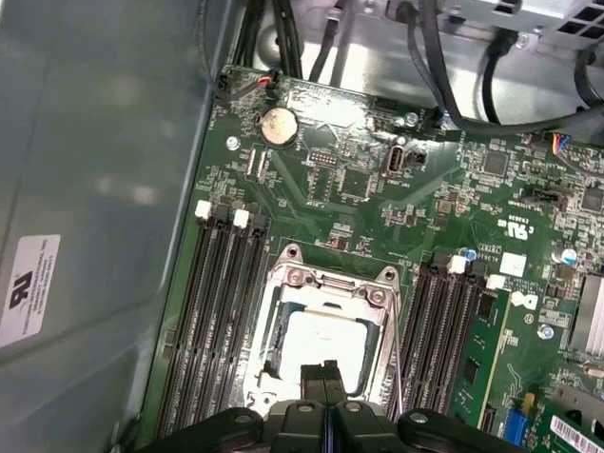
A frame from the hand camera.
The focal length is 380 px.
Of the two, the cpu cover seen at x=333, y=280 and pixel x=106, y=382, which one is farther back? The cpu cover seen at x=333, y=280
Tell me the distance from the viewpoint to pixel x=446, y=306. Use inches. Roughly 8.2 inches
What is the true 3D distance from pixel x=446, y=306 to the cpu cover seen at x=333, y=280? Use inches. Roughly 2.5 inches
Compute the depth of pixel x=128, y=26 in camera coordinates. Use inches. Roughly 4.7 inches
